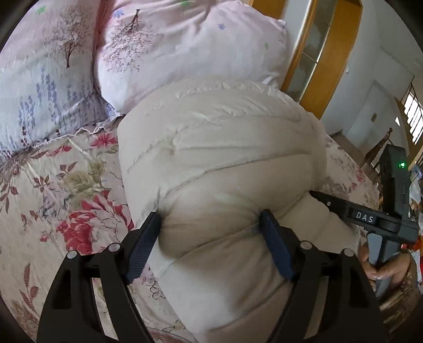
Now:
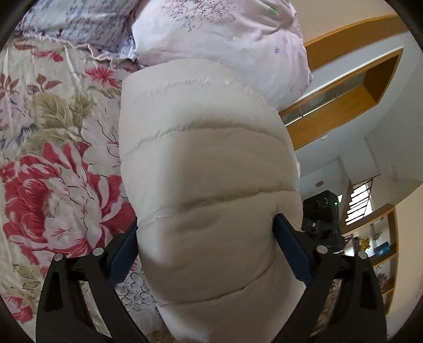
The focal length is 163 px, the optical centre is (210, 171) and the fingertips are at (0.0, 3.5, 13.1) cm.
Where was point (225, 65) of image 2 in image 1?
[186, 72]
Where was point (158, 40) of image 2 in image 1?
[124, 92]
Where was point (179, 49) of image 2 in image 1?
[143, 88]
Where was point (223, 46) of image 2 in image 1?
[171, 60]
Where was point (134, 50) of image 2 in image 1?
[115, 110]
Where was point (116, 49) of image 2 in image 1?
[106, 116]
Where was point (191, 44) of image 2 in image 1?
[148, 78]
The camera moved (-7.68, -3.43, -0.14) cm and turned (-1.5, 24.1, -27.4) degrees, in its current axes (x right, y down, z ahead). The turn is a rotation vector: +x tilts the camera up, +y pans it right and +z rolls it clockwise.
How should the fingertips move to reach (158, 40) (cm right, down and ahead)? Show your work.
Match in image 1: (124, 92)
Lens distortion: large, but it has little effect on this depth
With the camera's turn undone = (124, 92) rotated by (1.5, -24.1, 27.4) degrees = (79, -2)
Parallax in x = 79 - 158 = -79 px
Pixels from centre = 79 - 210 = -131 px
Depth = (focal length × move right - pixels from centre × move ahead) / parallax = (163 × (-7.68) - (-131) × (-0.14)) / (-79) = (-1251.84 - 18.34) / (-79) = -1270.18 / (-79) = 16.1 cm
Right of the camera ≈ -7.2 cm
Down from the camera ≈ -18.0 cm
From the fingertips = (right, down, depth) - fingertips = (-7.2, -18.0, 16.1) - (0.0, 3.5, 13.1) = (-7.2, -21.5, 3.0) cm
Between the fingers? no
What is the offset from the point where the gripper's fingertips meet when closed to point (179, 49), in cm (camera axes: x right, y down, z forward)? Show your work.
Match in image 1: (143, 88)
Lens distortion: large, but it has little effect on this depth
With the camera's turn undone = (143, 88) rotated by (1.5, -24.1, 27.4) degrees = (109, 15)
Parallax in x = 109 - 179 = -70 px
Pixels from centre = 109 - 210 = -101 px
Depth = (focal length × move right - pixels from centre × move ahead) / parallax = (163 × (-7.68) - (-101) × (-0.14)) / (-70) = (-1251.84 - 14.14) / (-70) = -1265.98 / (-70) = 18.1 cm
Right of the camera ≈ -4.4 cm
Down from the camera ≈ -17.4 cm
From the fingertips = (right, down, depth) - fingertips = (-4.4, -17.4, 18.1) - (0.0, 3.5, 13.1) = (-4.4, -20.9, 5.0) cm
Between the fingers? no
